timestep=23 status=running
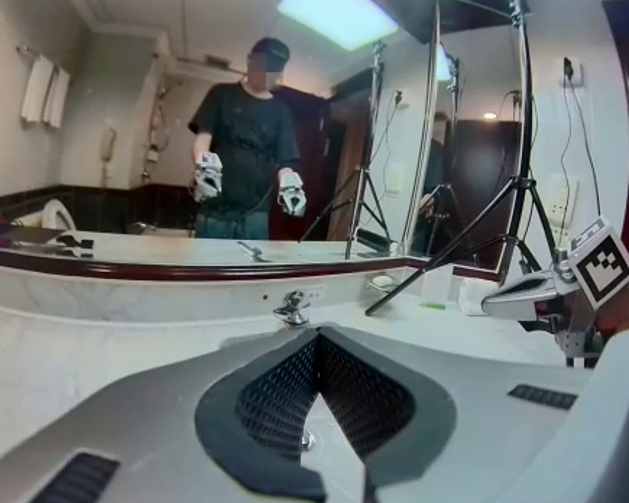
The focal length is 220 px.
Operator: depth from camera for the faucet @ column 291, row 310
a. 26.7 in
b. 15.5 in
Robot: b
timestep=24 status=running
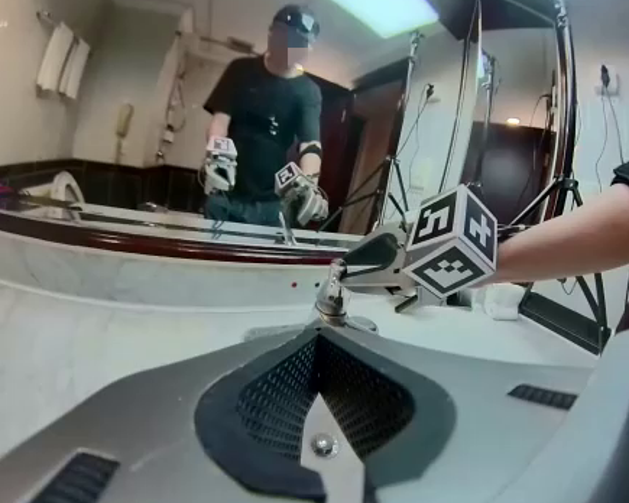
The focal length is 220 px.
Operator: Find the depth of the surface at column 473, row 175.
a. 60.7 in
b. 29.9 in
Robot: b
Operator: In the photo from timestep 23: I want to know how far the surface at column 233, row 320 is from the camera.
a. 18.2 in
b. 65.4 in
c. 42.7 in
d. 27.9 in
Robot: a
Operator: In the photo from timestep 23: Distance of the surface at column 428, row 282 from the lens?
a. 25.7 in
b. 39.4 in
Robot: a
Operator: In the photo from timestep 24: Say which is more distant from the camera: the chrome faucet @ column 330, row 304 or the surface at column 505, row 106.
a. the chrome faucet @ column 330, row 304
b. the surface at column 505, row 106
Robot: b
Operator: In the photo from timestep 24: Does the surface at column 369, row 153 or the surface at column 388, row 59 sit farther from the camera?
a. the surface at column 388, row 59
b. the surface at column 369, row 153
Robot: b
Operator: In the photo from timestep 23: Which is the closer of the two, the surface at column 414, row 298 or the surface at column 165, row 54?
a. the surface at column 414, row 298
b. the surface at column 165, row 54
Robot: a
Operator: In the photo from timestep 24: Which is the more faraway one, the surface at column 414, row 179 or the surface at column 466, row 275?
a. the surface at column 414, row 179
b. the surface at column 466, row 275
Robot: a
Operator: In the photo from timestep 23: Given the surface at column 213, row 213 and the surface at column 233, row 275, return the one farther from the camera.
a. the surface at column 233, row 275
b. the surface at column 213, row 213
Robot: b
